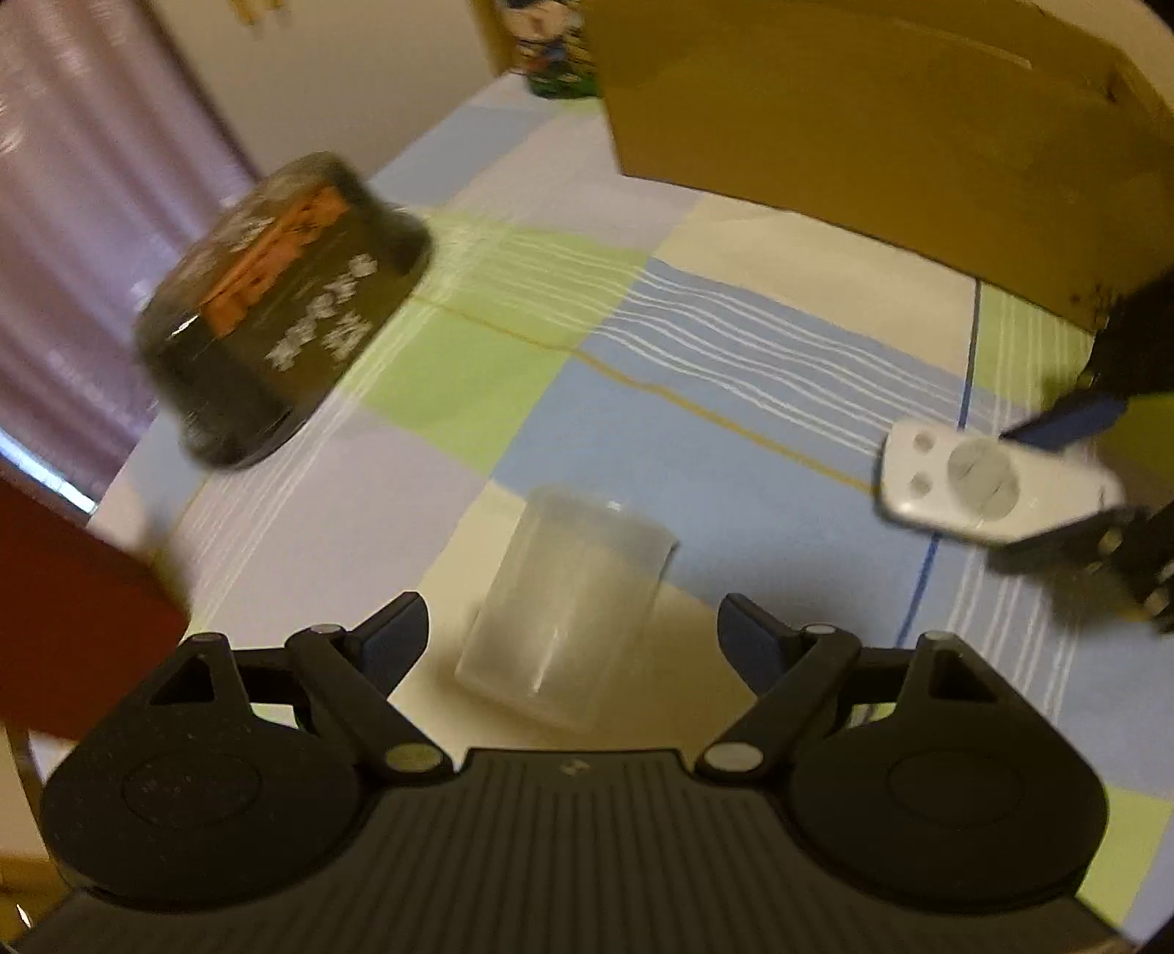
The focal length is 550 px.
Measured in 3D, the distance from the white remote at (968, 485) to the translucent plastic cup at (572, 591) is 5.9 inches.
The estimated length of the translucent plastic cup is 3.3 inches.
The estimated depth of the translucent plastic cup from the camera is 7.7 inches.
